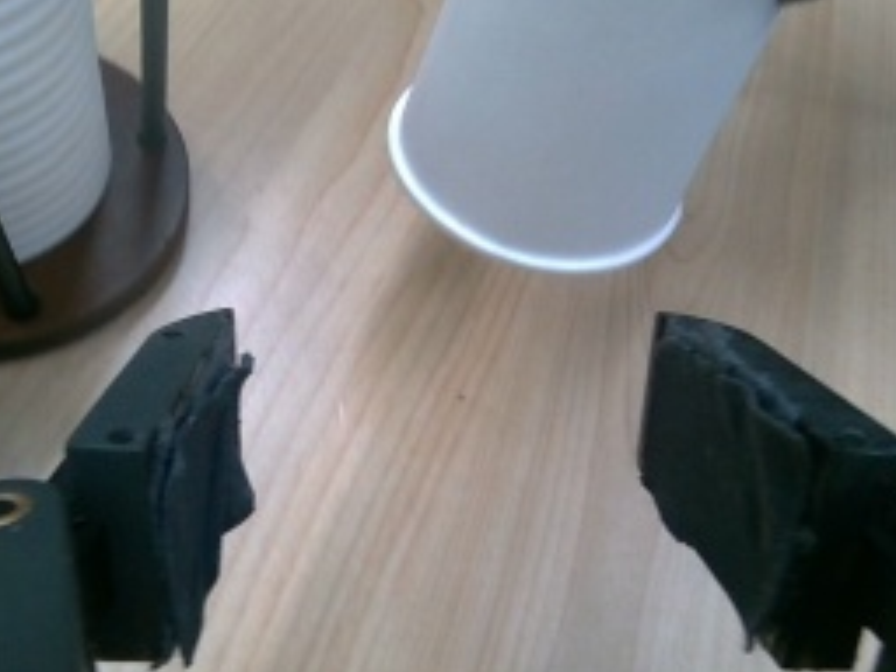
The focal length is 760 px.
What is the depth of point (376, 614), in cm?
17.6
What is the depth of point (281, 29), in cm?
26.9
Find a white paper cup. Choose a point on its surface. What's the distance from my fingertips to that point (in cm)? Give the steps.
Where the fingertips would meet: pixel (436, 400), depth ≈ 11.2 cm
White paper cup: pixel (600, 33), depth ≈ 14.2 cm
Ahead = object depth − fingertip depth = 14.2 − 11.2 = 3.0 cm
Right of the fingertips ≈ 3.4 cm
Down from the fingertips ≈ -6.8 cm
Distance = √(ahead² + right² + down²) = √(3.0² + 3.4² + (-6.8)²) = 8.2 cm
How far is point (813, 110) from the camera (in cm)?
30.6
